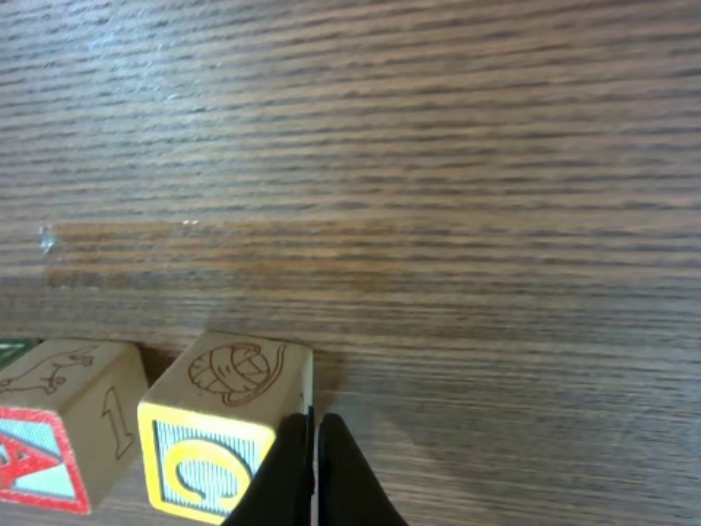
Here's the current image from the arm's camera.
**Depth of pixel <323, 300> from the viewer (centimetres)? Just the number.**
11.0

**Which is closest to the camera between pixel <27, 56> and pixel <151, 382>?**
pixel <27, 56>

**Based on this photo, what's the distance between pixel <292, 215> and pixel <34, 126> (centimetres)? Just the number.**
6.6

**Looking at this photo, what's the depth of pixel <323, 250> (centimetres)? Just the number.**
10.6

**Tell me the distance from the camera to pixel <292, 215>. In centimetres, please. Just the number.**
10.4

**Now find how far pixel <27, 56> is from pixel <323, 300>. In centimetres, please. Just the number.**
8.7

**What's the depth of pixel <383, 159> in this frame (centimetres)? Just the number.**
9.7

